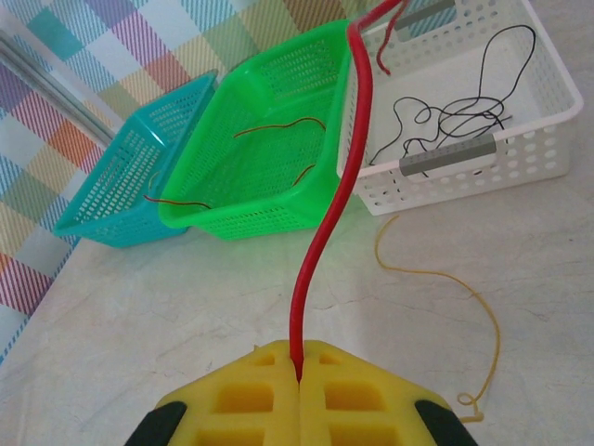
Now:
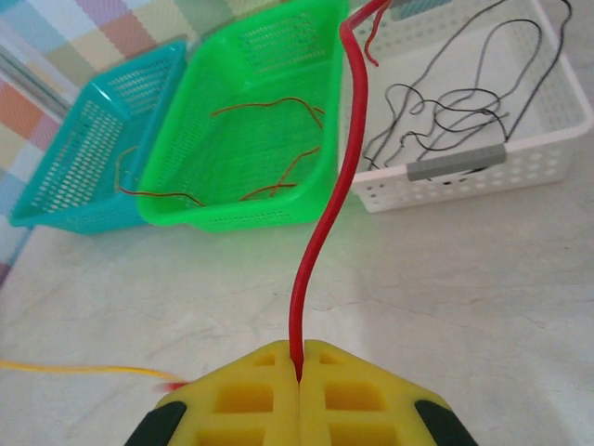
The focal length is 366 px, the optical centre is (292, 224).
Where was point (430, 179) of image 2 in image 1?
[425, 174]
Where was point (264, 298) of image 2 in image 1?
[270, 299]
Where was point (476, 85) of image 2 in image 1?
[479, 93]
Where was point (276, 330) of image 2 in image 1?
[278, 329]
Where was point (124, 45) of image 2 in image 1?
[164, 82]
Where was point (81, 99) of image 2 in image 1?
[124, 129]
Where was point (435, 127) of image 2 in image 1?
[440, 134]
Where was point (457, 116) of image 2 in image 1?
[459, 120]
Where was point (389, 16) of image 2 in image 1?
[397, 37]
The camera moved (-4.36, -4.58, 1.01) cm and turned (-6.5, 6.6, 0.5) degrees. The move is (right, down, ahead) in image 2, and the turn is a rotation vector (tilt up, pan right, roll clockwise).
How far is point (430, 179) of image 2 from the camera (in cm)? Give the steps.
Match in image 1: (425, 174)
Lens distortion: small
Without the rotation = (425, 174) rotated by (6.5, -6.6, -0.5) degrees = (381, 132)
Parallax in x = 381 - 430 = -49 px
Pixels from centre = 381 - 292 = 89 px
Depth = (focal length × move right - pixels from centre × move ahead) / parallax = (366 × (-4.36) - 89 × 1.01) / (-49) = (-1595.76 - 89.89) / (-49) = -1685.65 / (-49) = 34.4 cm
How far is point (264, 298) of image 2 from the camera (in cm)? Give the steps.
Match in image 1: (270, 299)
Lens distortion: small
Without the rotation = (270, 299) rotated by (6.5, -6.6, -0.5) degrees = (228, 258)
Parallax in y = 258 - 298 = -40 px
Pixels from centre = 258 - 224 = 34 px
Depth = (focal length × move down - pixels from centre × move ahead) / parallax = (366 × (-4.58) - 34 × 1.01) / (-40) = (-1676.28 - 34.34) / (-40) = -1710.62 / (-40) = 42.8 cm
